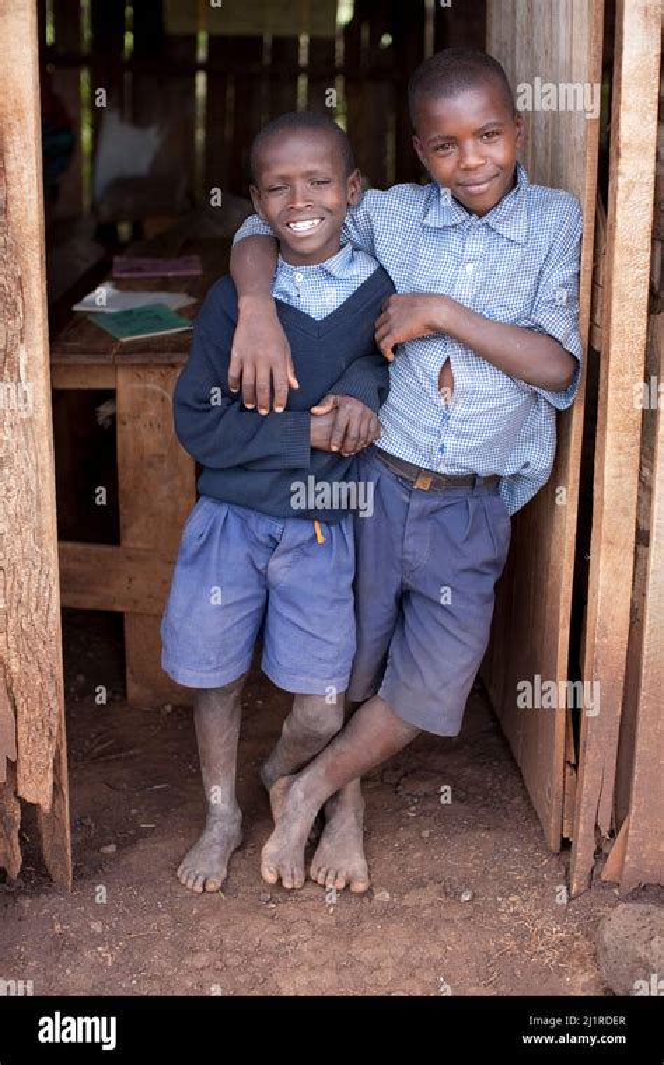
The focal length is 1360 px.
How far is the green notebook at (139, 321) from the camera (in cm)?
418.8
